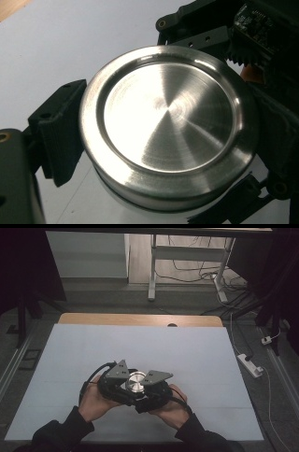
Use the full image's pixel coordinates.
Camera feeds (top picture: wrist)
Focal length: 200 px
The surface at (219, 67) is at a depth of 0.088 m.
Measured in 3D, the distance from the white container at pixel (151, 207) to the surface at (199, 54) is 0.066 m.
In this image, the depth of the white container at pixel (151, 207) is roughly 0.072 m.
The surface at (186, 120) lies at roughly 0.078 m from the camera.
